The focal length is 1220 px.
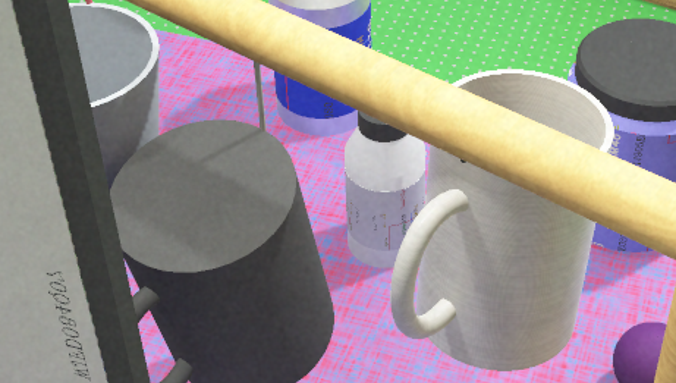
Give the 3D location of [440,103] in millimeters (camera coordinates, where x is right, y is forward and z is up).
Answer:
(40, 470, 34)

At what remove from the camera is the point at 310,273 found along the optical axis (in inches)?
22.68

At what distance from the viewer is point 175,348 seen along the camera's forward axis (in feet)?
1.947

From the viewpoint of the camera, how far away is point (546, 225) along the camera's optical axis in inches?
19.61

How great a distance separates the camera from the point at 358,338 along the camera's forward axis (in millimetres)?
695

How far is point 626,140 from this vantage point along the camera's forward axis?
671 mm

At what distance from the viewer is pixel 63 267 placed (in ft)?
1.100

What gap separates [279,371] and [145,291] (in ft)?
0.286

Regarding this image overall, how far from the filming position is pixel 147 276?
53.9 cm

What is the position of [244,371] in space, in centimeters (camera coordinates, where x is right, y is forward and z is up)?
(-4.5, 58.9, -8.6)

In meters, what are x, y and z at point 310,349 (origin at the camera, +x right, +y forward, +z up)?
(-0.014, 0.604, -0.078)

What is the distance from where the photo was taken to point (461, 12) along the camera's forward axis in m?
2.041

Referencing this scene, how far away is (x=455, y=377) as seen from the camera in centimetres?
67.2
